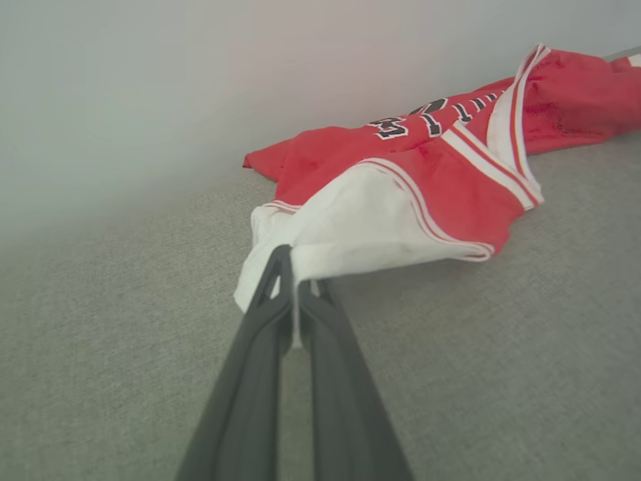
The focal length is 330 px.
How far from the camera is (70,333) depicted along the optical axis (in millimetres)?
194

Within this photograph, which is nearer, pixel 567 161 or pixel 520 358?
pixel 520 358

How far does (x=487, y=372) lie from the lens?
0.528ft

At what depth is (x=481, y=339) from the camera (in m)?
0.172

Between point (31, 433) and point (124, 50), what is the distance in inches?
12.72

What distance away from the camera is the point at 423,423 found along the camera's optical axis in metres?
0.149

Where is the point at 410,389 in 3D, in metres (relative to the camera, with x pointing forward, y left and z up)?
(0.159, -0.043, -0.071)

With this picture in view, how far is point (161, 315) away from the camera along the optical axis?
0.197 m

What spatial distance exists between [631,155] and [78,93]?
512 millimetres

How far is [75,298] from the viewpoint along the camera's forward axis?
0.212m

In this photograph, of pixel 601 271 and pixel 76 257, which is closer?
pixel 601 271

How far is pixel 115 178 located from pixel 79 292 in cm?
22.8

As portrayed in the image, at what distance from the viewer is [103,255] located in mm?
238

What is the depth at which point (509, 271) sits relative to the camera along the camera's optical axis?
19.7 centimetres

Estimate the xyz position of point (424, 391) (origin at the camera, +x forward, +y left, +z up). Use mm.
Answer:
(158, -50, -72)

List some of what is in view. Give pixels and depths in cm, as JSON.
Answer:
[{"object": "plain pale wall", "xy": [53, 101], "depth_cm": 31.1}]

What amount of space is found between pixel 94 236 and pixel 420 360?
256 millimetres

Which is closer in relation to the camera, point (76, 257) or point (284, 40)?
point (76, 257)
